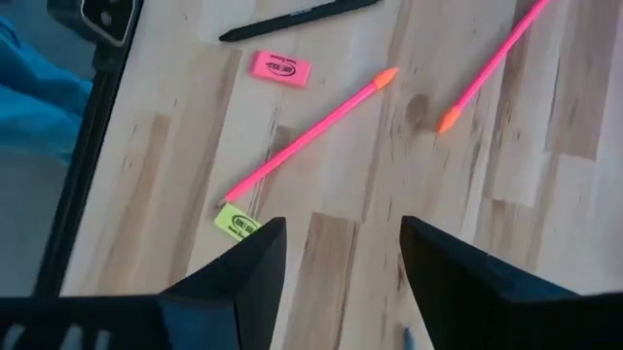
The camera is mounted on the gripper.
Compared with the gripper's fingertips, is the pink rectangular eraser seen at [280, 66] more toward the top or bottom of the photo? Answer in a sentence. The pink rectangular eraser seen at [280, 66] is closer to the top edge than the gripper's fingertips.
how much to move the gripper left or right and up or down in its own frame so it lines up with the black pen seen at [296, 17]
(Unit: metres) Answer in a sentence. It's 0.029 metres left and 0.087 metres up in the gripper's frame.
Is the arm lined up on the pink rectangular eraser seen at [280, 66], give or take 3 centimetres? No
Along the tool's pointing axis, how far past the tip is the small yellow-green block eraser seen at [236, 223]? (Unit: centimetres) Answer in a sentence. The approach-axis offset between the TCP and the small yellow-green block eraser seen at [236, 223] is 12.5 centimetres.
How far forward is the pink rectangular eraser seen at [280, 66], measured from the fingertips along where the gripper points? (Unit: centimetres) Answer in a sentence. In the gripper's forward direction, the gap from the tips to the pink rectangular eraser seen at [280, 66] measures 17.9 centimetres.
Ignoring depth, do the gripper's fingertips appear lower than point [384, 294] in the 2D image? No.
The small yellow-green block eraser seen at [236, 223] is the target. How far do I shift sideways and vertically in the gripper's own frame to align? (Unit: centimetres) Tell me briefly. It's 7.5 centimetres left and 6.7 centimetres down.
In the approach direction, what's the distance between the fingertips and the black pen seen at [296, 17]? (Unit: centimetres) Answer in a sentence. The approach depth from the fingertips to the black pen seen at [296, 17] is about 19.9 centimetres.
